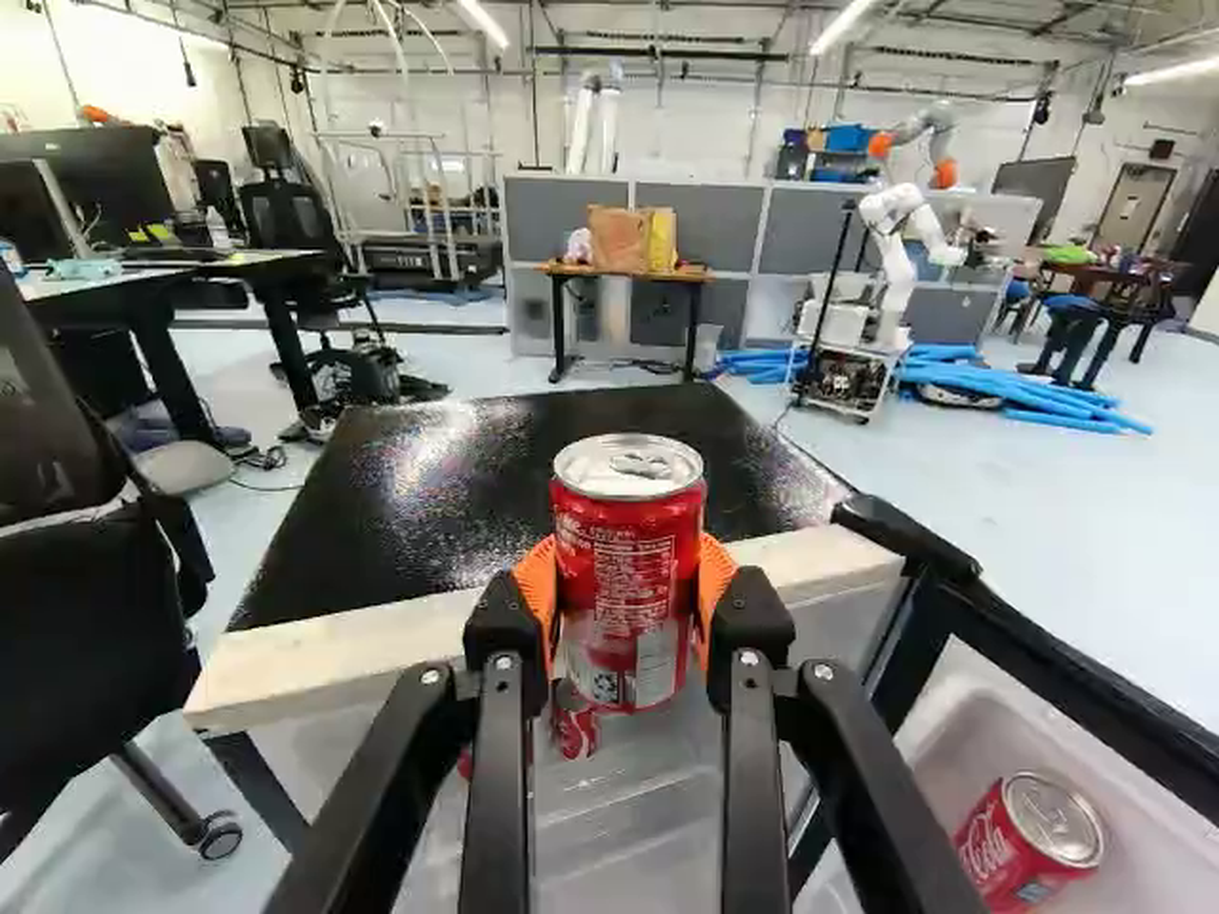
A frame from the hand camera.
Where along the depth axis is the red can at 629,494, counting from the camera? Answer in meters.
roughly 0.144 m
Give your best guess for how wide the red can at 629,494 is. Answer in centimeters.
roughly 4.9 cm
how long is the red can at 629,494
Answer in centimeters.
roughly 10.7 cm
